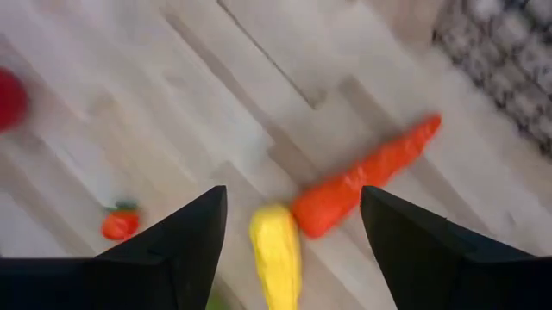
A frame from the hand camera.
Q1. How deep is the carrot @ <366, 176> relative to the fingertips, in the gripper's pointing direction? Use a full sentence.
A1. The axial distance from the jaws to the carrot @ <366, 176> is 10.5 cm.

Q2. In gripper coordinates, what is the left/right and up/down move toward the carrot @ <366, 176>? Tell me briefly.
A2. Move the gripper 6.2 cm right and 3.9 cm down.

